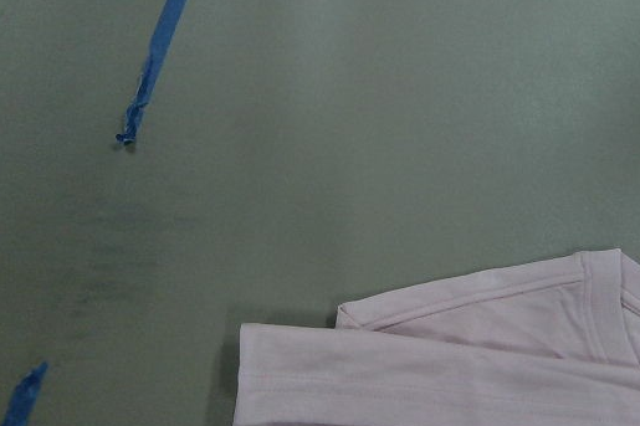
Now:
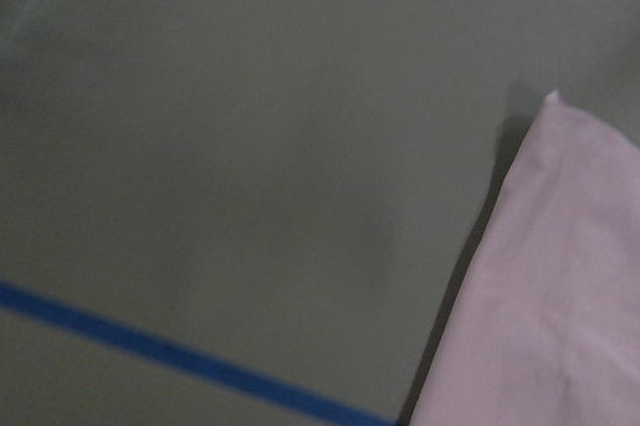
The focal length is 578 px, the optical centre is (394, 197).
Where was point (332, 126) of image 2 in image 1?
[409, 247]
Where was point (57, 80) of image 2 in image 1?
[154, 254]
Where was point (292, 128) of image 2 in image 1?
[374, 257]
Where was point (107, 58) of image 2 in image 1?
[194, 223]
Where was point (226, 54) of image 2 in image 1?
[300, 196]
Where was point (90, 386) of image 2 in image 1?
out of view
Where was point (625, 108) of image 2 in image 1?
out of view
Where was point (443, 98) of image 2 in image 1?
[503, 199]
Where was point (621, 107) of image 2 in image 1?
out of view
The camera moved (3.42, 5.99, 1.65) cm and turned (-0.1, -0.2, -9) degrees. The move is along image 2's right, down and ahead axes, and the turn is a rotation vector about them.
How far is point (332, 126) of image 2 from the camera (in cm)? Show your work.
Same point in image 1: (409, 247)
Lens distortion: small
Without the rotation = (409, 247) rotated by (0.1, 0.2, 9) degrees = (403, 248)
Shift in y = 248 - 126 = 122 px
Pixels from centre = 248 - 197 = 51 px
Depth = (focal length × move down - pixels from centre × move ahead) / shift = (578 × 5.99 - 51 × 1.65) / 122 = (3462.22 - 84.15) / 122 = 3378.07 / 122 = 27.7 cm
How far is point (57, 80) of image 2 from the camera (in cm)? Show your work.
Same point in image 1: (154, 254)
Lens distortion: small
Without the rotation = (154, 254) rotated by (0.1, 0.2, 9) degrees = (151, 215)
Shift in y = 215 - 80 = 135 px
Pixels from centre = 215 - 197 = 18 px
Depth = (focal length × move down - pixels from centre × move ahead) / shift = (578 × 5.99 - 18 × 1.65) / 135 = (3462.22 - 29.7) / 135 = 3432.52 / 135 = 25.4 cm
